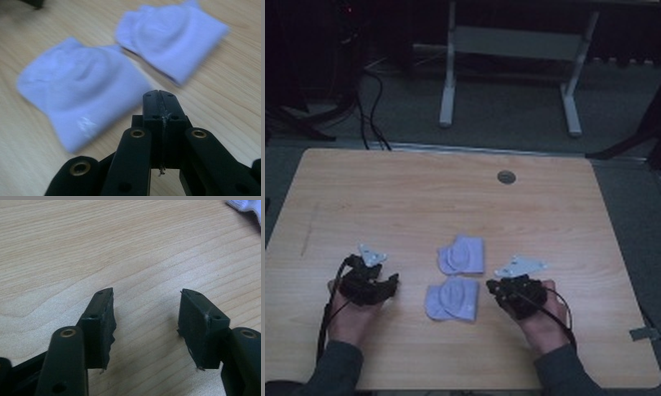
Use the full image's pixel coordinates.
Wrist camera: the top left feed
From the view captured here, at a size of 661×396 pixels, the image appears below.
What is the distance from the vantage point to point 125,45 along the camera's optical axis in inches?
7.25

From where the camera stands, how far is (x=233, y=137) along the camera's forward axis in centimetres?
14.5

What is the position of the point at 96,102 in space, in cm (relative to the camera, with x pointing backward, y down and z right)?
(-15.8, 0.4, -2.9)

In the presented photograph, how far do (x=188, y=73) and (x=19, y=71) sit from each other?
162 mm

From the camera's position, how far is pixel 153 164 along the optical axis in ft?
0.26

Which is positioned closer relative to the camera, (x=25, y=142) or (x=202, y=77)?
(x=25, y=142)

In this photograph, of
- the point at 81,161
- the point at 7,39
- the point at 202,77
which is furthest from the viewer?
the point at 7,39

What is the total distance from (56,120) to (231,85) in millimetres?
165

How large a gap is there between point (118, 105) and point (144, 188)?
0.11 metres

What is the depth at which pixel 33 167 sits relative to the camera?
0.454ft

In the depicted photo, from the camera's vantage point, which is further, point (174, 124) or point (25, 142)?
point (25, 142)

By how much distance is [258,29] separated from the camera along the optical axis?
200 mm

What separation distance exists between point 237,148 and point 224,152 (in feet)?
0.34

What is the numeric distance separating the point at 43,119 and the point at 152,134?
0.11 metres

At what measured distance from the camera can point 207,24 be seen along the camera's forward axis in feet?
0.58

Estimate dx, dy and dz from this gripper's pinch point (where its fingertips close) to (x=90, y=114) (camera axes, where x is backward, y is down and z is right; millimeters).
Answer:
(-41, 8, -49)

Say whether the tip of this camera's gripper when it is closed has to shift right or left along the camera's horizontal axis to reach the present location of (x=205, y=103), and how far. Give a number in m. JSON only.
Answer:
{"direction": "right", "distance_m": 0.054}

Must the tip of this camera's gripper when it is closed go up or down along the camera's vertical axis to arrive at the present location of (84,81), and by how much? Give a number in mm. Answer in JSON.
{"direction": "up", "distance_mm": 21}

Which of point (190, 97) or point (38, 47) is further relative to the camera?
point (38, 47)

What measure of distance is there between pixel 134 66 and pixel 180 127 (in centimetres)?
10.6

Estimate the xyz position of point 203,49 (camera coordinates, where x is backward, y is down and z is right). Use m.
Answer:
(-0.167, -0.047, 0.071)

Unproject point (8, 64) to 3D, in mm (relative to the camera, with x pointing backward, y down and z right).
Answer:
(-181, -34, -120)

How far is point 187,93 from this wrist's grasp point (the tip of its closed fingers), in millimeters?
66

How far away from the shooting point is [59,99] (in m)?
0.16

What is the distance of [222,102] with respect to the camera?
160 mm

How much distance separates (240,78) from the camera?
0.17m

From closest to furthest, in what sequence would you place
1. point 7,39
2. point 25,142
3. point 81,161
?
point 81,161, point 25,142, point 7,39
